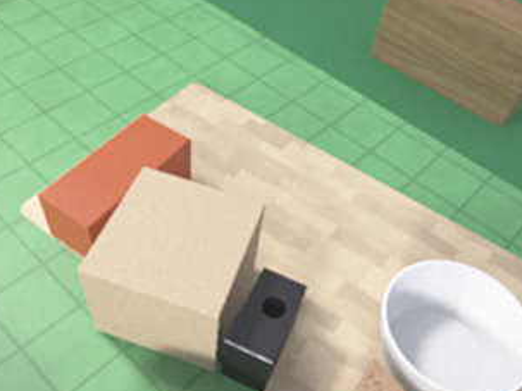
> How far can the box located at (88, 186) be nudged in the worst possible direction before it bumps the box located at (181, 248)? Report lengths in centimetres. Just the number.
1.3
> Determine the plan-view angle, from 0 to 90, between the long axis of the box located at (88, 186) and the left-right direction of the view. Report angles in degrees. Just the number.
57
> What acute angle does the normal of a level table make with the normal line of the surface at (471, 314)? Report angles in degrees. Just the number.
72
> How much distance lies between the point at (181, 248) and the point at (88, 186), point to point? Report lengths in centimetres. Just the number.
12.6
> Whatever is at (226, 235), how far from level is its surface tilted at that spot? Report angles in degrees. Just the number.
0
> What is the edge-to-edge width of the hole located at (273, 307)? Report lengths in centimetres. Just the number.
1.8
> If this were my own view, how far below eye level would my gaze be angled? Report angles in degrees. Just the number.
48
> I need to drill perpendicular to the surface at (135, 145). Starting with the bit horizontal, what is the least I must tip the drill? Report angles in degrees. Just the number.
90
